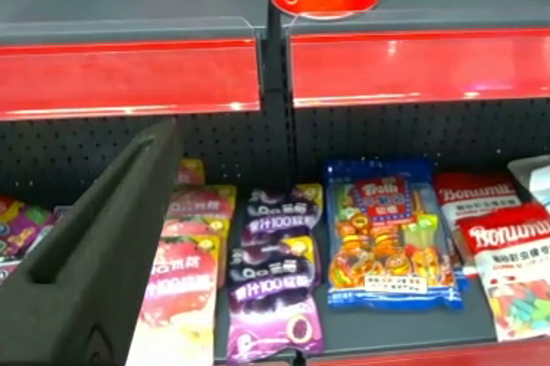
Question: How about the blue snack bag near 391,274, does it exceed 6cm across? Answer yes or no.
Answer: Yes.

Question: Tell me how far into the scene the blue snack bag near 391,274 sits, measured from the camera. (Unit: centimeters) Roughly is fine. Tell me briefly.
Answer: 59cm, roughly.

